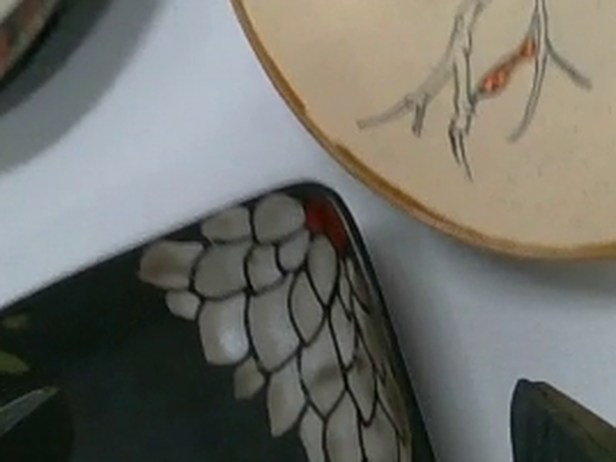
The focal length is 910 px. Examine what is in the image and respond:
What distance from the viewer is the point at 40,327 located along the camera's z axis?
27.7 centimetres

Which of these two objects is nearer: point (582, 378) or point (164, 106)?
point (582, 378)

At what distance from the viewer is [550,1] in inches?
8.36

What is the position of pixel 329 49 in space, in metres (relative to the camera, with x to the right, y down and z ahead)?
(0.006, -0.046, 0.234)

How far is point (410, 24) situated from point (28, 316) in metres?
0.144

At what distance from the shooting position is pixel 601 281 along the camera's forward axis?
0.209 metres

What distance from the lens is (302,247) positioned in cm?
22.6

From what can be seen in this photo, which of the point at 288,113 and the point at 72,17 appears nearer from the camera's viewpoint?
the point at 288,113

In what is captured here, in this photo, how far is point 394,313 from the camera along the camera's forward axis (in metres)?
0.236

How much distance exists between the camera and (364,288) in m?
0.214

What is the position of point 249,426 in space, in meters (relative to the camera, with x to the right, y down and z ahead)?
(-0.015, 0.052, 0.239)

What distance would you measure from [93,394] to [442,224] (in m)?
0.126

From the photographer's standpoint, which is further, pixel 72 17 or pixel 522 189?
pixel 72 17

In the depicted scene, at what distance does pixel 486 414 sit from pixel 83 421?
125mm

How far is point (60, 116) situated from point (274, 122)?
88 mm

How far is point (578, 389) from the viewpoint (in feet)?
0.685

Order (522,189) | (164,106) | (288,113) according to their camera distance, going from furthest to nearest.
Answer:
(164,106)
(288,113)
(522,189)

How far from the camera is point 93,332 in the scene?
269 millimetres

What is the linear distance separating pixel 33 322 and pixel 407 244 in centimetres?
12.0

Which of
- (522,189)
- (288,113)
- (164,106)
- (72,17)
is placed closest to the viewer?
(522,189)

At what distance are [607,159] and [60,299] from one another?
16.2 cm

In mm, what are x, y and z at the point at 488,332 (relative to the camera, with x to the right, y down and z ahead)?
(44, 25, 222)

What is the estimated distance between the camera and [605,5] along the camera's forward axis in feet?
0.674
